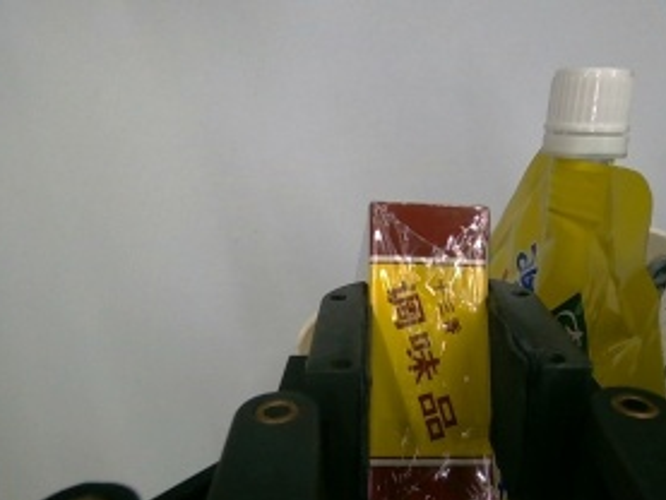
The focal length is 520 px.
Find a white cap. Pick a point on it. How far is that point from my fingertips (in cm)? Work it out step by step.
Where the fingertips would meet: at (422, 319), depth ≈ 11.2 cm
White cap: at (590, 99), depth ≈ 12.7 cm
Ahead = object depth - fingertip depth = 12.7 - 11.2 = 1.5 cm
Right of the fingertips ≈ 4.2 cm
Down from the fingertips ≈ -5.3 cm
Distance = sqrt(ahead^2 + right^2 + down^2) = sqrt(1.5^2 + 4.2^2 + (-5.3)^2) = 6.9 cm
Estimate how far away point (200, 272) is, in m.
0.294
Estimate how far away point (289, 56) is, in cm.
33.3
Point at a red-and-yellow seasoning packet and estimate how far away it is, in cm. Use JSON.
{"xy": [429, 450], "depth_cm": 9.3}
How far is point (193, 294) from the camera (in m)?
0.291
